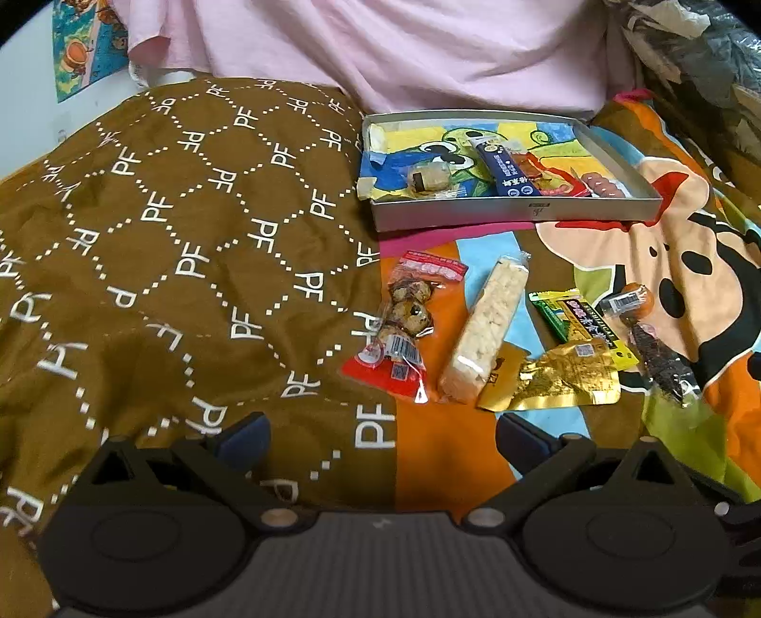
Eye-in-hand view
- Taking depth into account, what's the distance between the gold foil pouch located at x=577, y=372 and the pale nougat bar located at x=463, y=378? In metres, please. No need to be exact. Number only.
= 0.09
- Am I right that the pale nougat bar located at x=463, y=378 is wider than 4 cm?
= no
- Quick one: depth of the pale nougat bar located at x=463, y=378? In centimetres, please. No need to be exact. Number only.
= 21
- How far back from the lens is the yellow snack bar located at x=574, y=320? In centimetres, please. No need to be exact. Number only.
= 27
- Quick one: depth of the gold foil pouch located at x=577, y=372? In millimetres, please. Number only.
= 218
